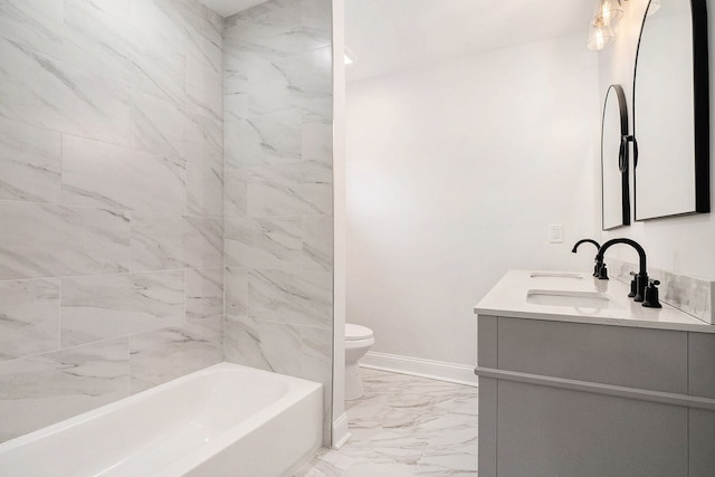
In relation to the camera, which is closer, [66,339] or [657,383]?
[657,383]

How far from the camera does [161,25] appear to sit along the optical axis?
73.2 inches

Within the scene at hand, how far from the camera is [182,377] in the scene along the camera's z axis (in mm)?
1950

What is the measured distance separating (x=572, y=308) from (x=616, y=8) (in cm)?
141

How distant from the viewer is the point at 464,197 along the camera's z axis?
2816mm

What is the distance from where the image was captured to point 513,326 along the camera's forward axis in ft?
3.89

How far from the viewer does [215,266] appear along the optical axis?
2.16 meters

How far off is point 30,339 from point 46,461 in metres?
0.45

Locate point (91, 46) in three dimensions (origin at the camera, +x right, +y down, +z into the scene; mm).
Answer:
(-1137, -820, 1573)

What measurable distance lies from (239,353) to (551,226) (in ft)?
7.27

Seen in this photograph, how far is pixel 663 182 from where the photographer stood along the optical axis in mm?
1375

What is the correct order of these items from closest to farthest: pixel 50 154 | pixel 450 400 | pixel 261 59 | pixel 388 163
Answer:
pixel 50 154 < pixel 261 59 < pixel 450 400 < pixel 388 163

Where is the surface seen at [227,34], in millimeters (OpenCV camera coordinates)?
(-782, -1228, 2215)

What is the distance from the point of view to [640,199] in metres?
1.63

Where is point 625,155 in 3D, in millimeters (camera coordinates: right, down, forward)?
(1311, -405, 1808)

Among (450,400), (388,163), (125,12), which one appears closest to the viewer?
(125,12)

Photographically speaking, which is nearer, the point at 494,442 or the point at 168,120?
the point at 494,442

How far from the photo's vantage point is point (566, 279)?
7.11 feet

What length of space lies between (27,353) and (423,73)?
9.68 ft

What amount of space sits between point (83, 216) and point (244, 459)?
118 cm

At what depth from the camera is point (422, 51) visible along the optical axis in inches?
109

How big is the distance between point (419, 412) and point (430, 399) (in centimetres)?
23

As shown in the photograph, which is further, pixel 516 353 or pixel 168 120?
pixel 168 120
